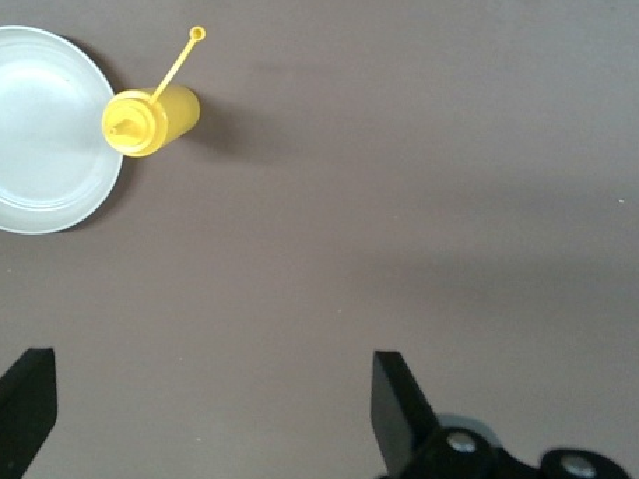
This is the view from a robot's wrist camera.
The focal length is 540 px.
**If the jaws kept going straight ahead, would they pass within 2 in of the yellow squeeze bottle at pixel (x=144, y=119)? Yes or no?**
No

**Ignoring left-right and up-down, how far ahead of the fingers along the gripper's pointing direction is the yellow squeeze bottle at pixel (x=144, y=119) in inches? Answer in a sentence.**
Looking down the gripper's axis, the fingertips are behind the yellow squeeze bottle at pixel (x=144, y=119) by 8.5 in.

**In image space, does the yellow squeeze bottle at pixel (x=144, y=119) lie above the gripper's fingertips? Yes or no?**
Yes.

